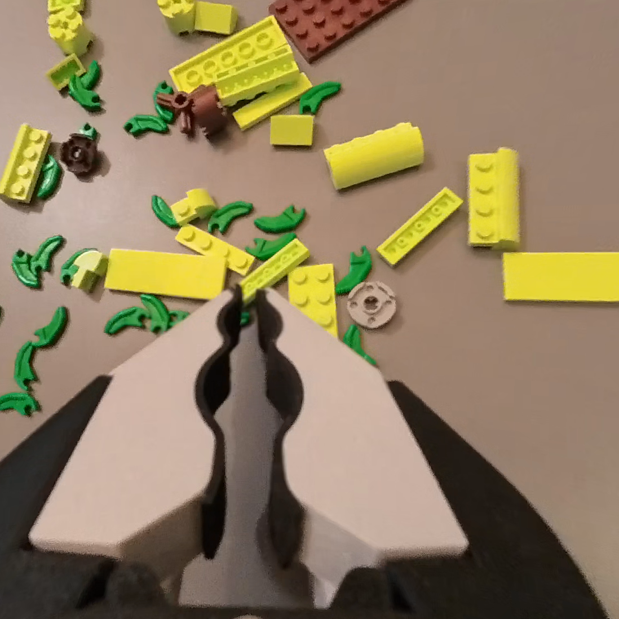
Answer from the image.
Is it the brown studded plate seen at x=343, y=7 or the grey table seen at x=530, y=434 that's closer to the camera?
the grey table
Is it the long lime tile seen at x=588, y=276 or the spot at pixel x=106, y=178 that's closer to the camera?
the long lime tile seen at x=588, y=276
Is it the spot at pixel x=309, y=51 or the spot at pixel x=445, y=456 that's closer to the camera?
the spot at pixel x=445, y=456
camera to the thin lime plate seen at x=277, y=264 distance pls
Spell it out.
seventeen centimetres
